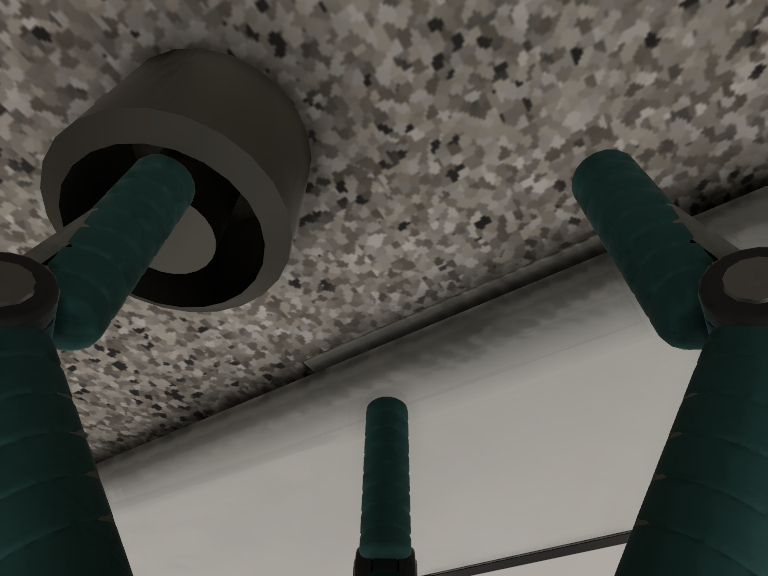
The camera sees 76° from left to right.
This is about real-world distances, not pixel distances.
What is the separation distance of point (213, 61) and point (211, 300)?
7.5 centimetres

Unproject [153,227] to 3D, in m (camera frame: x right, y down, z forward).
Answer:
(-0.044, -0.012, 0.094)

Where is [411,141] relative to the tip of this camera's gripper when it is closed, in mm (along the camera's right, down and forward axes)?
(10, -50, 50)

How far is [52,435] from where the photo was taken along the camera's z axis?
0.060 meters

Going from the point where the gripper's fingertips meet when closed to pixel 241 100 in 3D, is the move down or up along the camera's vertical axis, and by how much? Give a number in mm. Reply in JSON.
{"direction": "up", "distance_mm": 51}

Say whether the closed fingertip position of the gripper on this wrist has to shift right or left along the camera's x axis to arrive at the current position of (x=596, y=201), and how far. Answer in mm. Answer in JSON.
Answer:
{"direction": "right", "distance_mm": 42}

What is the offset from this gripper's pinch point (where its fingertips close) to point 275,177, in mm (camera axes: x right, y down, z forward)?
(-30, -28, 7)

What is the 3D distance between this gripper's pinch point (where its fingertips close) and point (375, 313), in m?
0.108

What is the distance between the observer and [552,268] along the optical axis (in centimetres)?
21.6

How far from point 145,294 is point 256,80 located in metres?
0.077

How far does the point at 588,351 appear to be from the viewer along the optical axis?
18.9 centimetres

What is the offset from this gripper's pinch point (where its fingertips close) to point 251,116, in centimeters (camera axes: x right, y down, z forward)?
(-3.8, -4.6, 1.2)

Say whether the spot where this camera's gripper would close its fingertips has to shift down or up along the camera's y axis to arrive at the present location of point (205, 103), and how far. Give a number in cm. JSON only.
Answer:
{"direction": "up", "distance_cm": 4.6}

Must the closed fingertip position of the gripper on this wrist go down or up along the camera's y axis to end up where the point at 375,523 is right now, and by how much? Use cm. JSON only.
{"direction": "down", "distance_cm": 6.6}

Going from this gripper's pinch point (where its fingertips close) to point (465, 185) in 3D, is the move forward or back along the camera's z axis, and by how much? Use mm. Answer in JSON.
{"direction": "forward", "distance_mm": 62}

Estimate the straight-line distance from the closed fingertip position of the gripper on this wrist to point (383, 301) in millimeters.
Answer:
102

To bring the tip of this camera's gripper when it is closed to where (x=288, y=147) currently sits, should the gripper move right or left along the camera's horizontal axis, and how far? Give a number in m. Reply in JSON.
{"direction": "left", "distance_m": 0.030}

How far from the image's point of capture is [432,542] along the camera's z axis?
30.1 centimetres

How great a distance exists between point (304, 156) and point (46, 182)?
75 millimetres

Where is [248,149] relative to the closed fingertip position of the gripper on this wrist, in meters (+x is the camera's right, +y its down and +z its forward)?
(-0.036, -0.033, 0.001)
